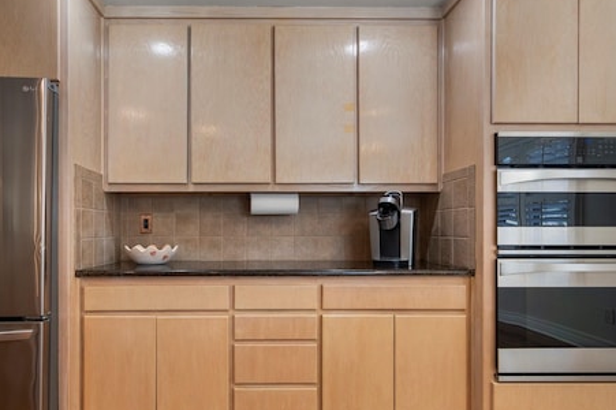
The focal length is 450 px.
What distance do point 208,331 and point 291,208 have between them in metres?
0.94

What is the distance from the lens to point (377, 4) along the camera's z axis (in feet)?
8.77

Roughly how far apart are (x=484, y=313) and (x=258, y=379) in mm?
1146

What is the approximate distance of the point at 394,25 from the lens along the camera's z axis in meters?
2.72

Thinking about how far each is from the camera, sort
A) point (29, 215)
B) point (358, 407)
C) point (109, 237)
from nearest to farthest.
point (29, 215)
point (358, 407)
point (109, 237)

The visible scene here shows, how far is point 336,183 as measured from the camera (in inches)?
105

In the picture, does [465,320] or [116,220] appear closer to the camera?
[465,320]

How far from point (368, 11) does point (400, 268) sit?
148cm

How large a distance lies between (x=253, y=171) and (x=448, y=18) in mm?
1398

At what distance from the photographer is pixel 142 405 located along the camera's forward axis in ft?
6.85

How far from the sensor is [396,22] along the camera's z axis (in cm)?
272

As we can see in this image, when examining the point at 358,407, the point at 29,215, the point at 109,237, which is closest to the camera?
the point at 29,215

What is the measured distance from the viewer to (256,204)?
2.73 metres

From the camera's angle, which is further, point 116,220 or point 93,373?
point 116,220

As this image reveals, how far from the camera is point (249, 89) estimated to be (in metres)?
2.61

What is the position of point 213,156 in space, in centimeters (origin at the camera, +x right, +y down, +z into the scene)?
(-56, -28, 258)

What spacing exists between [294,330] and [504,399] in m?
1.04

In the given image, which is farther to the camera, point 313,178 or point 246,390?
point 313,178

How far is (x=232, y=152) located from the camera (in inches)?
102

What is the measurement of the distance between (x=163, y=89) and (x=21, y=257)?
4.01 ft

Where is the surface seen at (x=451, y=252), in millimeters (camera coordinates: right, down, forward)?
(791, 269, 2598)

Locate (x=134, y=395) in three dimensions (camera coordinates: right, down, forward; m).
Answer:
(-0.86, 0.95, 2.08)

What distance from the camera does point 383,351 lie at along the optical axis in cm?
226
